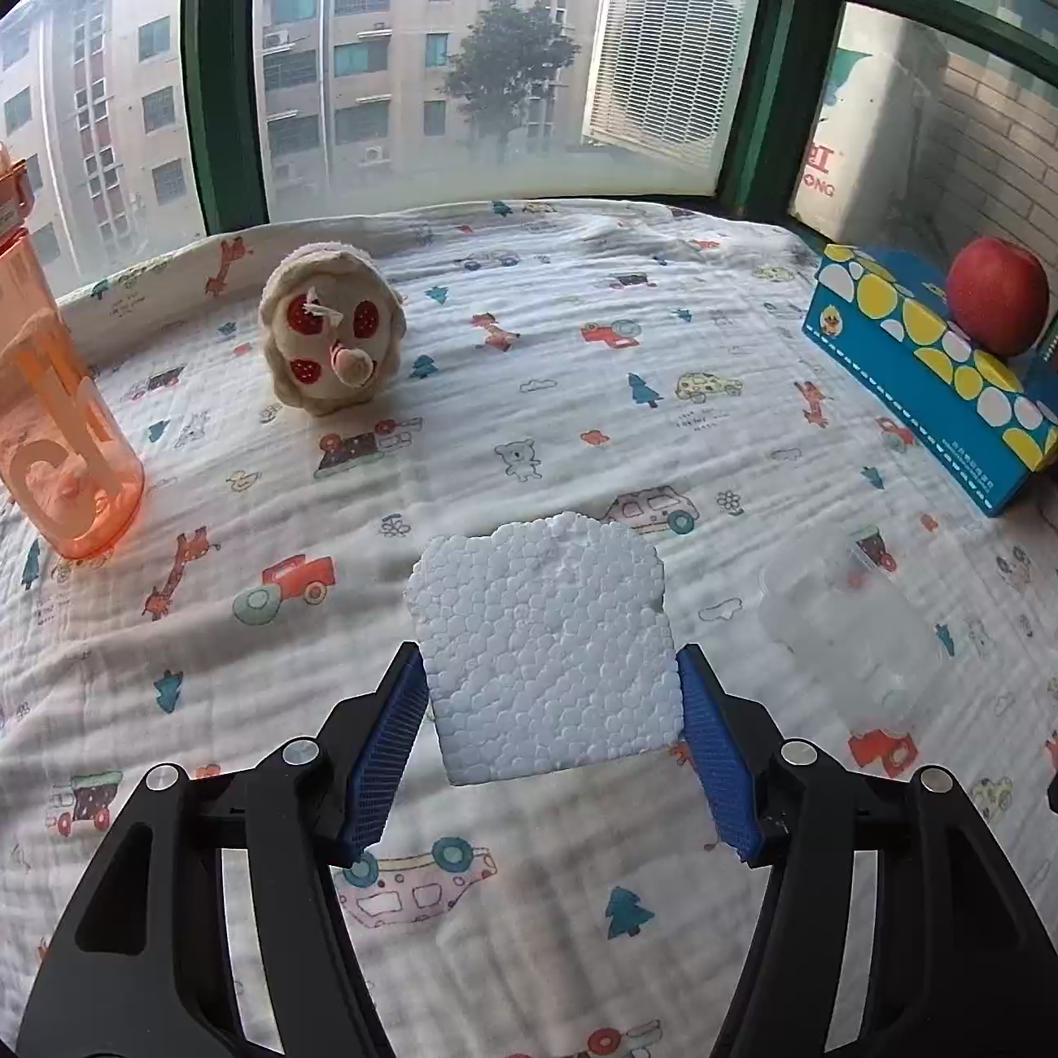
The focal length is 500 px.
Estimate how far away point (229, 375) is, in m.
0.266
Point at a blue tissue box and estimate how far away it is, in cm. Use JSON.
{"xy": [956, 409], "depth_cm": 24.7}
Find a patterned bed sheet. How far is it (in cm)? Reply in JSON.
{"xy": [622, 361], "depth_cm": 29.8}
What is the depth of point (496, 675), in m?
0.107
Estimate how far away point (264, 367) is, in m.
0.272
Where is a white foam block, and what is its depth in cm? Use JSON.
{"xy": [545, 640], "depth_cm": 11.2}
